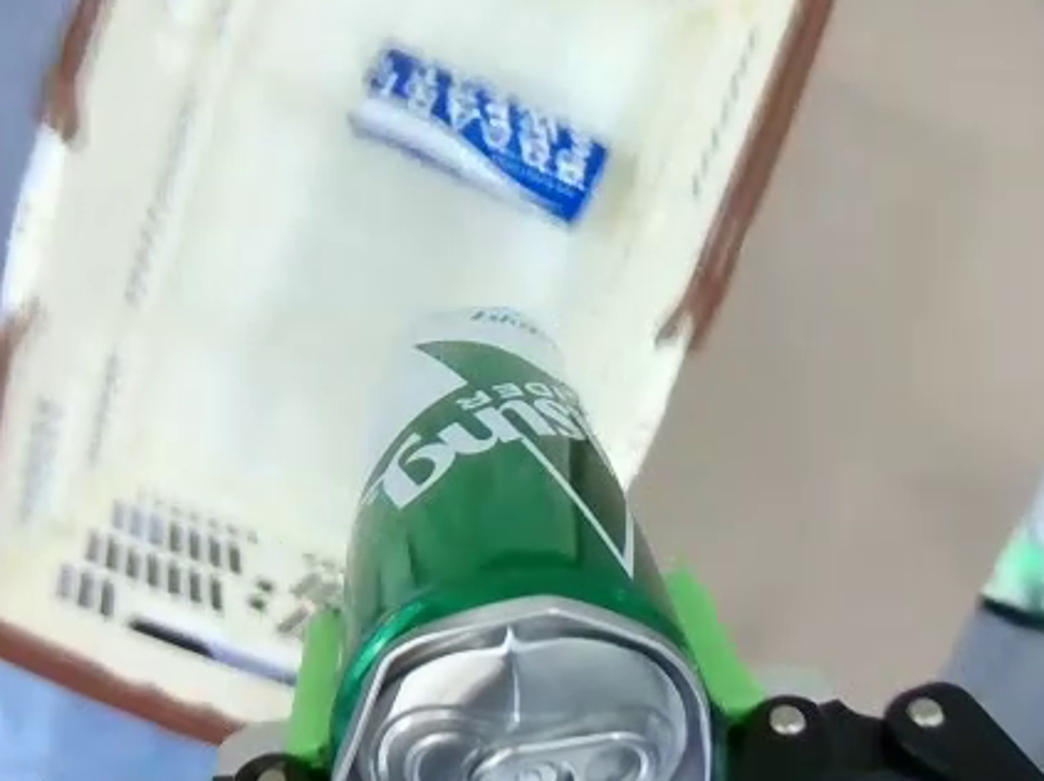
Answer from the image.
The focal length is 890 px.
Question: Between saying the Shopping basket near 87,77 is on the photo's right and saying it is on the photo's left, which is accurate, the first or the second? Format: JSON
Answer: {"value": "the second"}

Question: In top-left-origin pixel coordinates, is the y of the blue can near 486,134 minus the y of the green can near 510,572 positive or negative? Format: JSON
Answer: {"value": "negative"}

